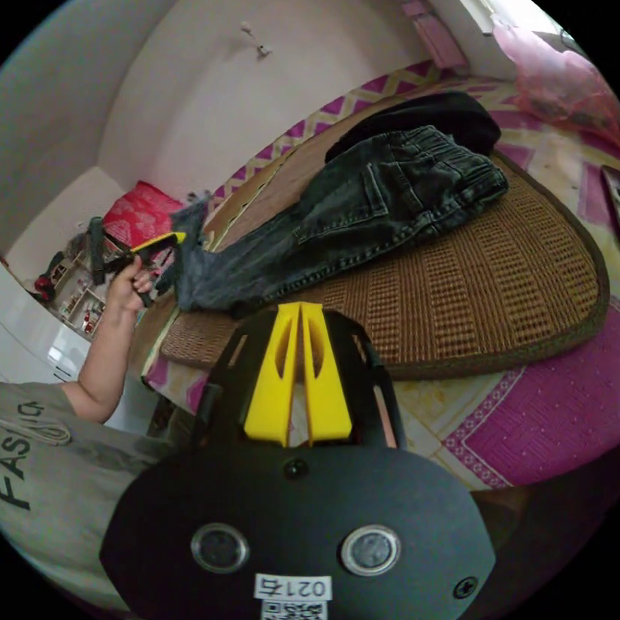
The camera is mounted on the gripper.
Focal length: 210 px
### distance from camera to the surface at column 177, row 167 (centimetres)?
208.4

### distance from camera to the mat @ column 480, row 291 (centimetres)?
20.5

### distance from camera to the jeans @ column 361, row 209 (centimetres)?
37.6

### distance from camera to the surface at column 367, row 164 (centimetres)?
41.7

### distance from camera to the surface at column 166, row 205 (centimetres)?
250.4

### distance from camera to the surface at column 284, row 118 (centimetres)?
153.8

